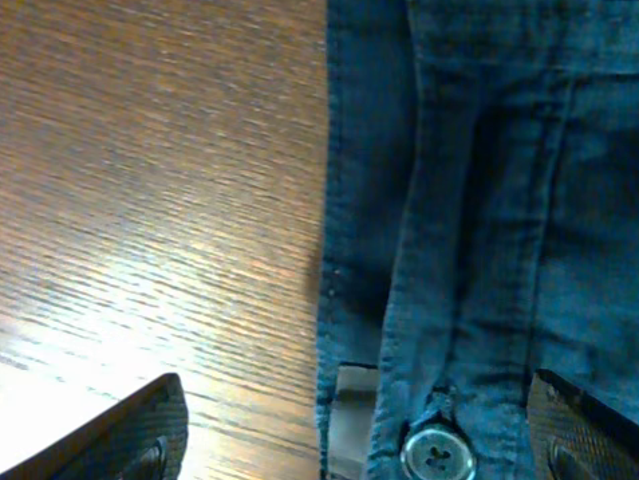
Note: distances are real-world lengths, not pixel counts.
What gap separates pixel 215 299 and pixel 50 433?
0.277 feet

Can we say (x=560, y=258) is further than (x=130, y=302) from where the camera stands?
No

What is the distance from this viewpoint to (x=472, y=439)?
116 millimetres

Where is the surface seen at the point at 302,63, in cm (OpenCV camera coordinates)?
(-0.4, -4.0, 10.0)

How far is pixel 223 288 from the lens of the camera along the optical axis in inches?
4.82

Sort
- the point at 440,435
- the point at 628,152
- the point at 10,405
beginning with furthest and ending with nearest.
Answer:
1. the point at 10,405
2. the point at 440,435
3. the point at 628,152

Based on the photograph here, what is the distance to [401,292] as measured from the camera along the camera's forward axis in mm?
110

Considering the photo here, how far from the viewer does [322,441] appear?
129 millimetres

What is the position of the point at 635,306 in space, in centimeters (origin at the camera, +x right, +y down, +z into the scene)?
(7.7, 1.6, 9.9)

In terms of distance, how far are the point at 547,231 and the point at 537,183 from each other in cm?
1.2

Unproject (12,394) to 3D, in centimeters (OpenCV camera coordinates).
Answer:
(-10.1, 5.1, 15.3)

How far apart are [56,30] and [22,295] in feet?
0.25

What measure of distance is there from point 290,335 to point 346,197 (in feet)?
0.14

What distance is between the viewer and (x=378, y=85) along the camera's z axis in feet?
0.32

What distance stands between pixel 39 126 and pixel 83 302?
0.164 feet

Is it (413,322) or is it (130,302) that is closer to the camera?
(413,322)

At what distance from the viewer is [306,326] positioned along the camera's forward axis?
12.0 centimetres

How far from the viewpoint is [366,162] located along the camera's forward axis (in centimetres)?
10.4

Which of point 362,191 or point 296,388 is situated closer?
point 362,191

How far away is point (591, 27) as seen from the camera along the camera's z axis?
3.31 inches

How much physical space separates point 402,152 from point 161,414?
0.08 meters

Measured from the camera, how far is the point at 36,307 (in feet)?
0.46

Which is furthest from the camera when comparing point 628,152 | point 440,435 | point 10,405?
point 10,405
